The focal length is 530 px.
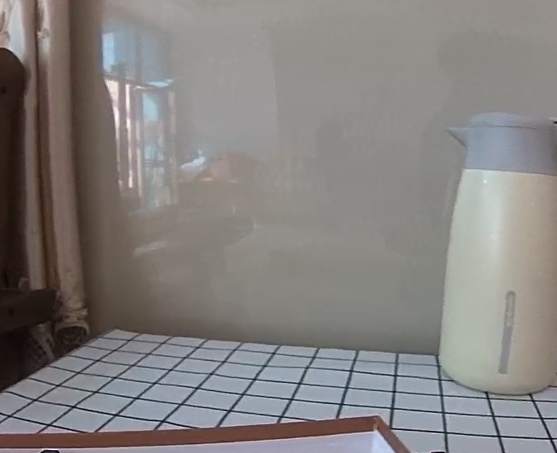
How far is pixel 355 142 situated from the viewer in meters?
0.632

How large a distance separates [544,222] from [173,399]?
387 mm

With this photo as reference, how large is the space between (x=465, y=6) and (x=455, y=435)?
48.4 cm

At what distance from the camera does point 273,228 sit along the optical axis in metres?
0.662

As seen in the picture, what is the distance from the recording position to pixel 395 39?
61.0 cm

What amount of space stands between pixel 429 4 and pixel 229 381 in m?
0.493

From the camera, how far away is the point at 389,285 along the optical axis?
0.630 m

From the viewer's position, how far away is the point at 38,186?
684 millimetres

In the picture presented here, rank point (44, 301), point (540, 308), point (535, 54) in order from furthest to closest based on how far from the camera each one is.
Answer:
point (44, 301) → point (535, 54) → point (540, 308)

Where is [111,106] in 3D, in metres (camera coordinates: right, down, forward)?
(-0.226, -0.171, 0.705)

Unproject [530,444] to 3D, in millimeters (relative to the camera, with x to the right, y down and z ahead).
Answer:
(208, 167, 373)

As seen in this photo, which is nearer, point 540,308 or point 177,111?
point 540,308

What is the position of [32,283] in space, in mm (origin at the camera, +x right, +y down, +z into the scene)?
(-337, 69, 679)

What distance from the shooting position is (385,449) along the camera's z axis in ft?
1.010

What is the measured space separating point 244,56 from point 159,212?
0.762 feet

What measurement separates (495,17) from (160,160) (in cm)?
46.3

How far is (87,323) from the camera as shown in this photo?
722mm

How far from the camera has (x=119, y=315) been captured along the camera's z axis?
72.3 cm

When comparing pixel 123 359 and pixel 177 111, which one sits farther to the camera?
pixel 177 111

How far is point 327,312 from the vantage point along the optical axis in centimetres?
65.1

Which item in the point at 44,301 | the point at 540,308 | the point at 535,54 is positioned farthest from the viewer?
the point at 44,301

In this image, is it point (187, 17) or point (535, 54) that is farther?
point (187, 17)

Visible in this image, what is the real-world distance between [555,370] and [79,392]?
48.6 cm
